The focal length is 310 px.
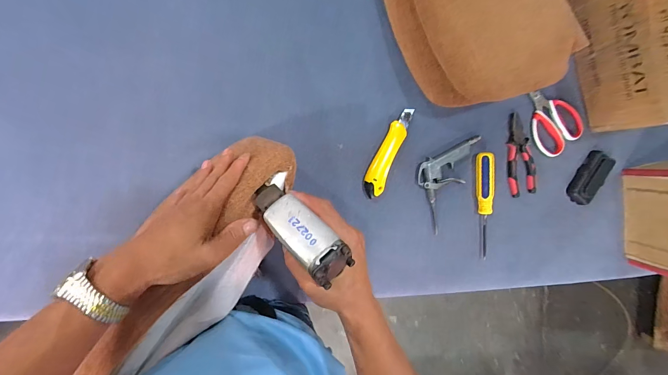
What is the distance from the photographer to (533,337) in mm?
1528

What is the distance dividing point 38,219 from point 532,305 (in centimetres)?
184.1

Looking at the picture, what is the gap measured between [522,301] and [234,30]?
1678mm

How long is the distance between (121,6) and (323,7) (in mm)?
310

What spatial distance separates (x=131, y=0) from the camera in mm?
482

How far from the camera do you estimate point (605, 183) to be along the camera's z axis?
2.076ft

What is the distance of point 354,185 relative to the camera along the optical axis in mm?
547

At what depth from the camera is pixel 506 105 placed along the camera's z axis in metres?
0.592

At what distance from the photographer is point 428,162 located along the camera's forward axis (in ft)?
1.853

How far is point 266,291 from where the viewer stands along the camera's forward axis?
54.3 centimetres

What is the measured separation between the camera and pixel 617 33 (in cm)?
51.9

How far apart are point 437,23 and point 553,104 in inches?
12.84

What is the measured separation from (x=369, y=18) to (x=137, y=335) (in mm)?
539

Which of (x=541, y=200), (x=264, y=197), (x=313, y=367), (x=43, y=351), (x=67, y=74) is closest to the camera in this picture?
(x=43, y=351)

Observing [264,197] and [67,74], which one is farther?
[67,74]

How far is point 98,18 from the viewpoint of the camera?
47.3 centimetres

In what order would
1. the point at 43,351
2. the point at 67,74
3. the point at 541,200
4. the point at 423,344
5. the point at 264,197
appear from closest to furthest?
the point at 43,351
the point at 264,197
the point at 67,74
the point at 541,200
the point at 423,344

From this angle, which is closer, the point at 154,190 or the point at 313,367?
the point at 313,367

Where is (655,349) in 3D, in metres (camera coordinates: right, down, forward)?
(1.655, 0.835, 1.605)

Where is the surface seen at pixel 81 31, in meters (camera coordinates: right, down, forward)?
(-0.381, -0.235, 0.470)

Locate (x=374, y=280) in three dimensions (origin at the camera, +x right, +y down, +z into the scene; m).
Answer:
(0.077, 0.177, 0.592)

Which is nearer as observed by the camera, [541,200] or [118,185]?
[118,185]

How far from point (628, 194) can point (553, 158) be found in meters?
0.240
